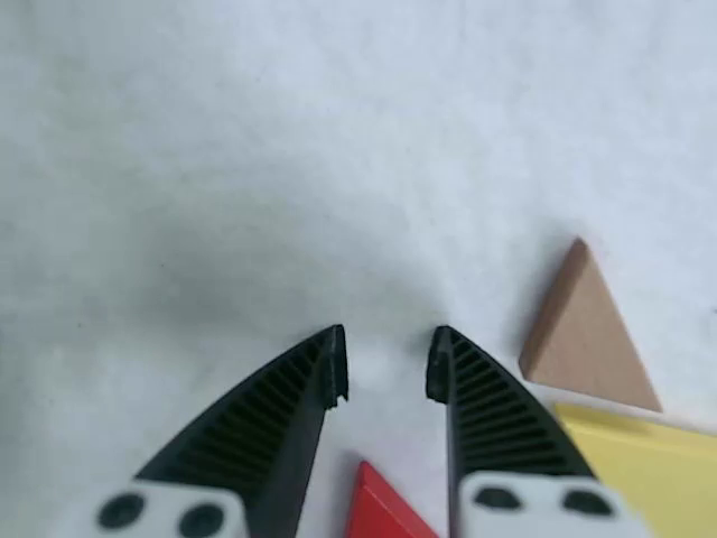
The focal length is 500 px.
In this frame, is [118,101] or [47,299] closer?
[118,101]

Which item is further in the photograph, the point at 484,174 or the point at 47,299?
the point at 47,299

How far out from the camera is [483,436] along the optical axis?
0.089 metres

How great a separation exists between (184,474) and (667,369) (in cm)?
10.8

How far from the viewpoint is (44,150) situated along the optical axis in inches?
4.21

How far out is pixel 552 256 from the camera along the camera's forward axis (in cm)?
11.0

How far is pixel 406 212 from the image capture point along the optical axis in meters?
0.108

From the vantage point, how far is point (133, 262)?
0.385 feet

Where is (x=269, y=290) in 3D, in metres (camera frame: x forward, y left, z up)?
(0.118, 0.024, -0.005)

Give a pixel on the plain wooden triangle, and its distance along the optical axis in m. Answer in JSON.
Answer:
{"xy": [589, 331], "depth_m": 0.108}

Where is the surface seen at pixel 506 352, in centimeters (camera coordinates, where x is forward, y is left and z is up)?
(12.1, -3.3, -2.0)

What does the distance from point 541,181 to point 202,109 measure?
0.070 m

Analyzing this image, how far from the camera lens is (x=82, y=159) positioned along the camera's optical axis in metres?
0.107

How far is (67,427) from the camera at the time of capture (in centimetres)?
14.1

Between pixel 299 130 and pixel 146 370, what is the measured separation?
0.247 feet

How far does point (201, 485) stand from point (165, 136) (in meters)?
0.068

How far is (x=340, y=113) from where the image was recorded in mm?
100

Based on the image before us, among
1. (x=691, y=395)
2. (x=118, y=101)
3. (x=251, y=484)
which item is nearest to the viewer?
(x=251, y=484)
